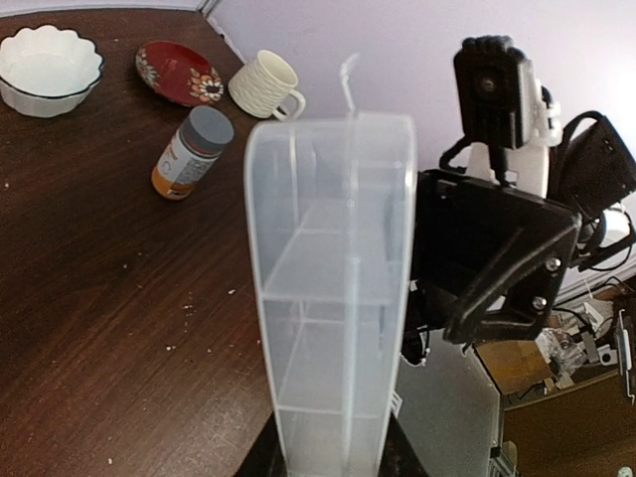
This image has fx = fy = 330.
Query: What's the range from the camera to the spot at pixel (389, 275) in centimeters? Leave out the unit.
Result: 4.4
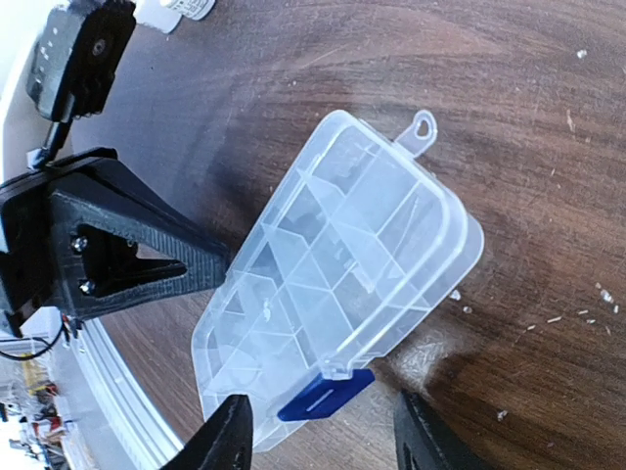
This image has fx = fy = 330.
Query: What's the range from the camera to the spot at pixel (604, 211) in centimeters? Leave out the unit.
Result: 7.1
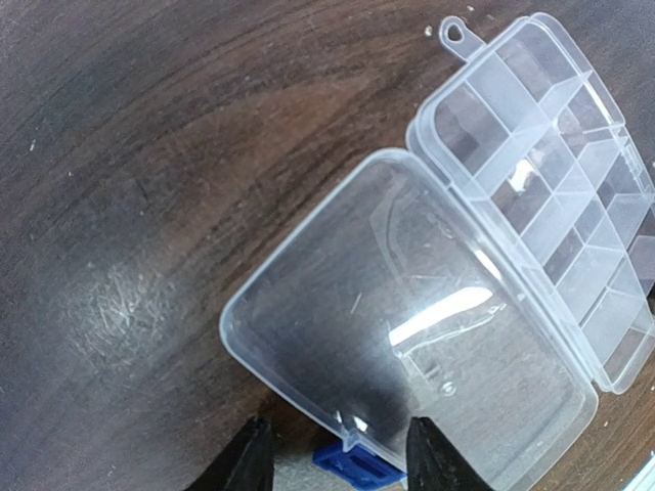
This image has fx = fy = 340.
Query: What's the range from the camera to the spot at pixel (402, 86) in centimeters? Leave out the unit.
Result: 9.0
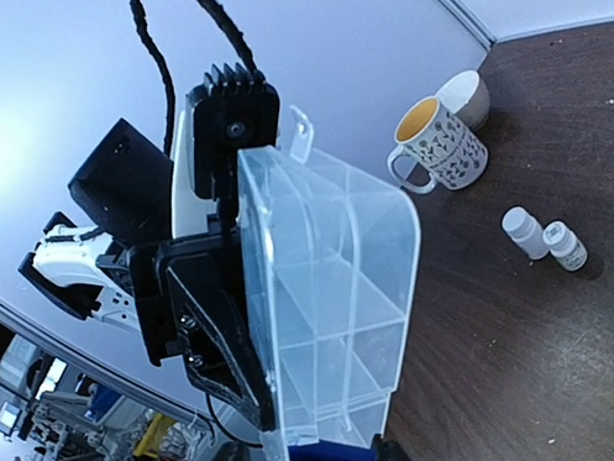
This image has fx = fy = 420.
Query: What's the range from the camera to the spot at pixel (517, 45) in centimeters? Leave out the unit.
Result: 67.2
